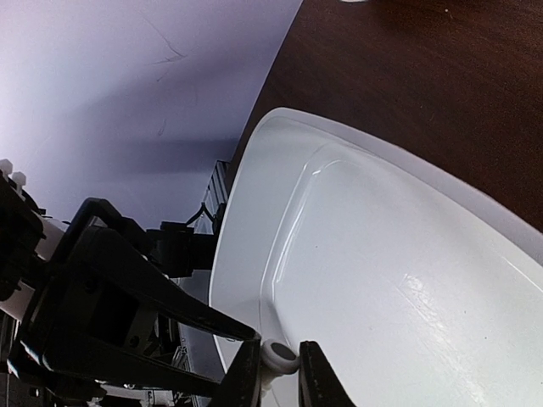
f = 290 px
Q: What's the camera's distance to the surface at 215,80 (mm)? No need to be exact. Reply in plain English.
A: Looks like 485 millimeters.
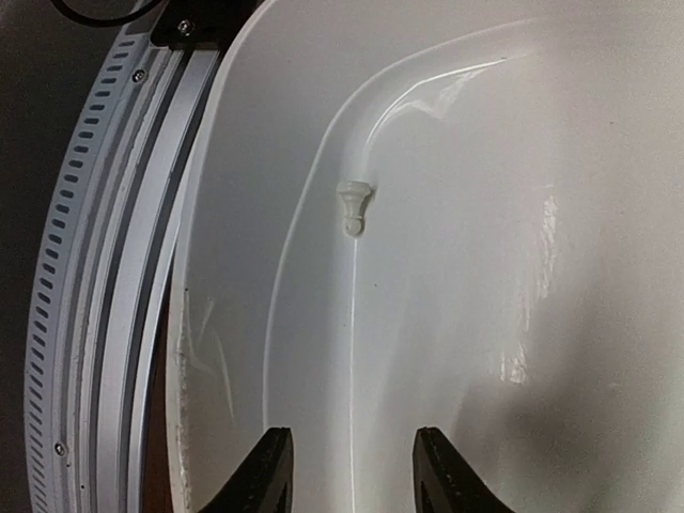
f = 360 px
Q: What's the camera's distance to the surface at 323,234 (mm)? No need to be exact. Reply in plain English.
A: Looks like 166 millimeters.
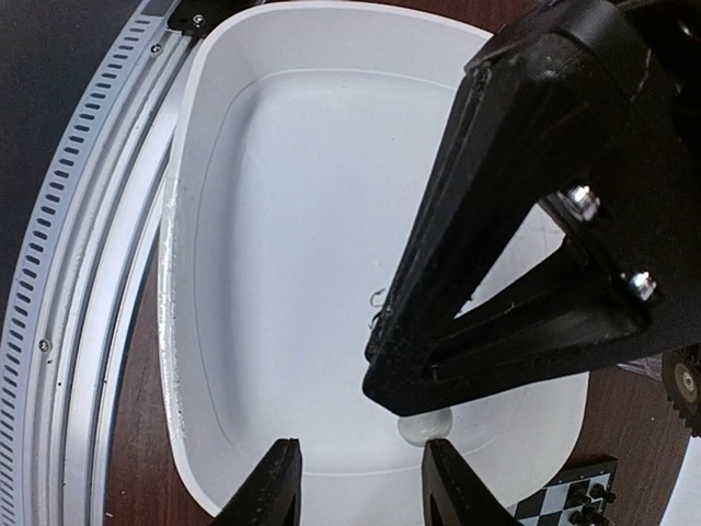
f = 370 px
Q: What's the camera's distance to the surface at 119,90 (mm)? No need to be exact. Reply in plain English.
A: Looks like 260 millimeters.
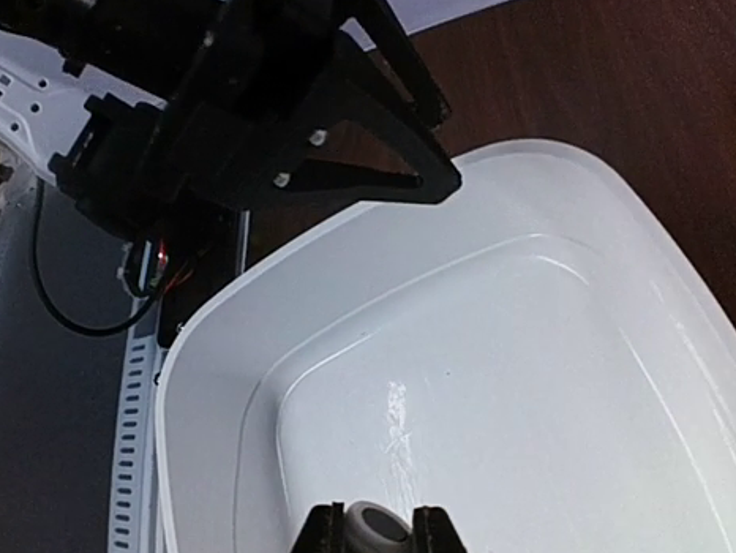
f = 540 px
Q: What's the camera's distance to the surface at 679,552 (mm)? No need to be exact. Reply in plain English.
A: Looks like 204 millimeters.
